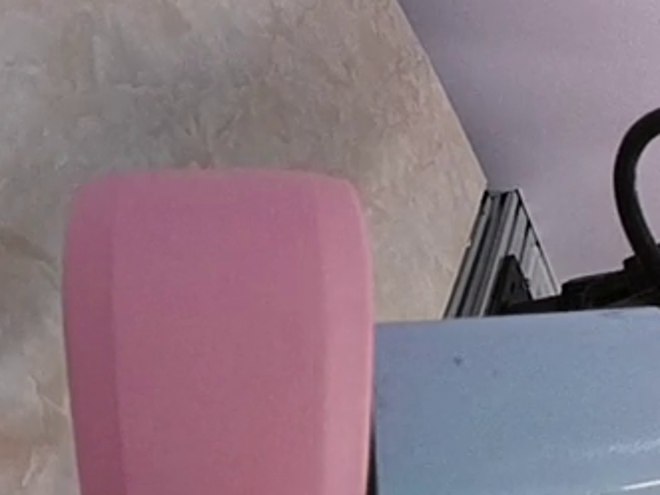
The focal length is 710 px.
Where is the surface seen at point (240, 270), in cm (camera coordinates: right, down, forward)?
(-0.9, 0.2, 7.0)

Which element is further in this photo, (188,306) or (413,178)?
(413,178)

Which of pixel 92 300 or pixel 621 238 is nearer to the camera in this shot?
pixel 92 300

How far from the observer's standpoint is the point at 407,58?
62.4cm

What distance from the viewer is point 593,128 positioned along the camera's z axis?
28.27 inches

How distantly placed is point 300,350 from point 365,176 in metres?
0.429

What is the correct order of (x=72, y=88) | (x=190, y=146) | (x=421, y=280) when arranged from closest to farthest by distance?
(x=72, y=88) → (x=190, y=146) → (x=421, y=280)

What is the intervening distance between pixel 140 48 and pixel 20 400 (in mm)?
185

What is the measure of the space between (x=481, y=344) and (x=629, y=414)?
0.021 meters

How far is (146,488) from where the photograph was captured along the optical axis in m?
0.068

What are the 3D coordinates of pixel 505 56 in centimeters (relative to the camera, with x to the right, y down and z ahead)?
(18.4, -19.5, 69.8)

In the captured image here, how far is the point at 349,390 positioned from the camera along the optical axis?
72 millimetres

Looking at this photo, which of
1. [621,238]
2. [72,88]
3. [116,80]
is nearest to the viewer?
[72,88]

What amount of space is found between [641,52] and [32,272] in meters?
0.618

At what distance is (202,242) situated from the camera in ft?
0.228

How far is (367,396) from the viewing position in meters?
0.074

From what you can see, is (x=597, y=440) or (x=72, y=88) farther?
(x=72, y=88)

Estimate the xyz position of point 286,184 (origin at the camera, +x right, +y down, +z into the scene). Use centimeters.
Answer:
(-0.5, -0.7, 7.7)

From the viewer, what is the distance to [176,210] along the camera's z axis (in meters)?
0.071

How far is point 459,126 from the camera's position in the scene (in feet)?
2.272

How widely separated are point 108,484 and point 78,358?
0.54 inches

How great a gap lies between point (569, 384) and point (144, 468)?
1.97 inches

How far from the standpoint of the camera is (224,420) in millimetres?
69
